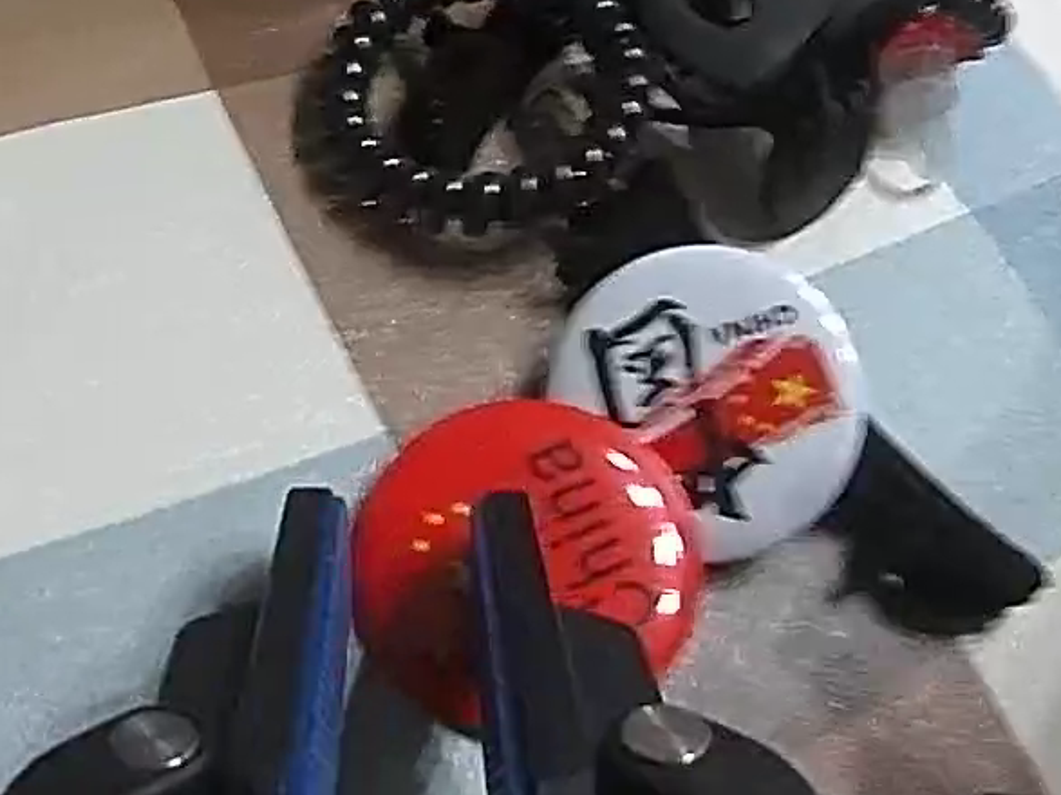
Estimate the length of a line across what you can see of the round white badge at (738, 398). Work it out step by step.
Physical size: about 4.3 cm
Edge pixels: (614, 272), (836, 498)
Size in the image = sqrt((836 - 614)^2 + (498 - 272)^2) = 317 px
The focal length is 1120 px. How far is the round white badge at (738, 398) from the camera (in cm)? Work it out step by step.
Distance from the camera = focal length * physical size / size in the image = 1120 * 4.3 / 317 = 15.2 cm
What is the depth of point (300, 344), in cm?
15.0
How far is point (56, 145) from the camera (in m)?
0.161
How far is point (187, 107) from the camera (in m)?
0.171
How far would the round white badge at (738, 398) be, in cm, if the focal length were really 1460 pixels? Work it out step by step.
Distance from the camera = focal length * physical size / size in the image = 1460 * 4.3 / 317 = 19.8 cm
